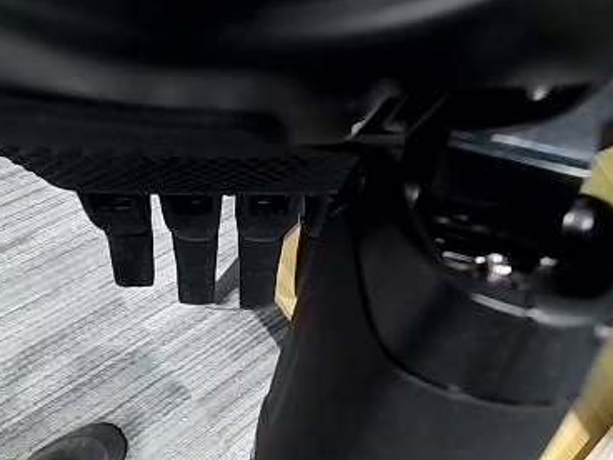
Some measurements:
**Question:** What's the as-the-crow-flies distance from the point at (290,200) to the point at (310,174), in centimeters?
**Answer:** Approximately 4 centimeters

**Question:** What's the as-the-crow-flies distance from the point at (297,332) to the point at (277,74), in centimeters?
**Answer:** Approximately 3 centimeters

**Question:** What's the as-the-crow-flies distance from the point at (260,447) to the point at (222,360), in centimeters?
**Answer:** Approximately 55 centimeters

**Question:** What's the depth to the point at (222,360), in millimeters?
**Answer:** Approximately 593 millimeters

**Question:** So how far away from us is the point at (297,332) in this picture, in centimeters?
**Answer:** Approximately 6 centimeters

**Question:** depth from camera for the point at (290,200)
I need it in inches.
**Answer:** Approximately 5 inches

